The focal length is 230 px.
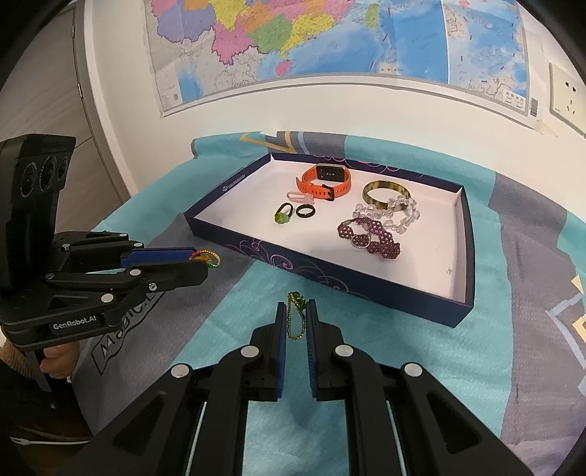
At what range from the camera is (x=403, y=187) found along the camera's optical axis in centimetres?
25.6

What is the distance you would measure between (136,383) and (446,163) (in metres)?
0.454

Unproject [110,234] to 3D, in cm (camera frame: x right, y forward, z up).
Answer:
(-15.0, 13.8, 1.6)

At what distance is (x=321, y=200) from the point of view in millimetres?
272

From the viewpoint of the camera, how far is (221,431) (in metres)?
0.043

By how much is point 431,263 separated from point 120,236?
0.273m

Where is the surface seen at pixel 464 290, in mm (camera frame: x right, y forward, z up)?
(135, 139, -30)

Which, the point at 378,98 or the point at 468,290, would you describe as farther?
the point at 378,98

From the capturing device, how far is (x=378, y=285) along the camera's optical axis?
0.149 m

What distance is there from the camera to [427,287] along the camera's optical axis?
0.542ft

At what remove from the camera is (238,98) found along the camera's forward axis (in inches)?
15.53

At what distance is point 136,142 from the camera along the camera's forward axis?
30.67 inches

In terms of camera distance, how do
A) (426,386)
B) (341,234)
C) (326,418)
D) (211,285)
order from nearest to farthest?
1. (426,386)
2. (326,418)
3. (211,285)
4. (341,234)

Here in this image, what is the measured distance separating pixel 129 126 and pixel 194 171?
75.7cm

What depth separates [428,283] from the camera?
167mm

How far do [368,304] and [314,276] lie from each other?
4.9 centimetres

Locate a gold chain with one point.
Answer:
(296, 315)

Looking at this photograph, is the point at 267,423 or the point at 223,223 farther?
the point at 223,223

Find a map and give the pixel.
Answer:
(329, 43)
